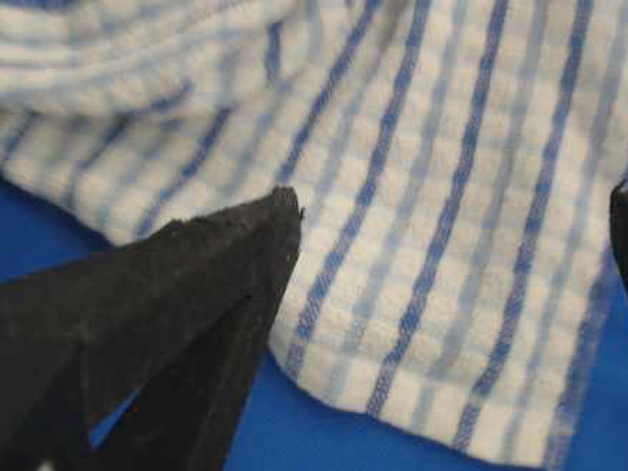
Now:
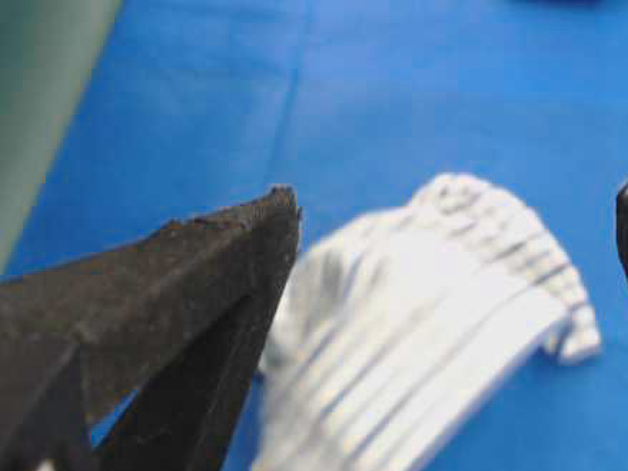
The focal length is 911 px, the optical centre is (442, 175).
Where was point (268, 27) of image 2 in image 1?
out of view
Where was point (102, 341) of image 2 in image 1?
on the gripper
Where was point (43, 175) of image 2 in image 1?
out of view
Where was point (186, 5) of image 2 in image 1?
out of view
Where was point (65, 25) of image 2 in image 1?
out of view
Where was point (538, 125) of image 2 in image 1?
out of view
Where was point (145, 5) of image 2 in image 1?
out of view
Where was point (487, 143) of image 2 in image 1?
out of view
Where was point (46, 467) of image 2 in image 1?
on the gripper
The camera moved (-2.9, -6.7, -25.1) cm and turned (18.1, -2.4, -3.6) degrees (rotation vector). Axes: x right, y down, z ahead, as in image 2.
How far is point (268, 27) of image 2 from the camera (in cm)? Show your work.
In image 1: out of view, so can't triangulate
Depth ≈ 75.1 cm
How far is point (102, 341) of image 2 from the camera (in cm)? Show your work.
In image 1: it moves with the camera, so can't triangulate
Depth ≈ 9.4 cm
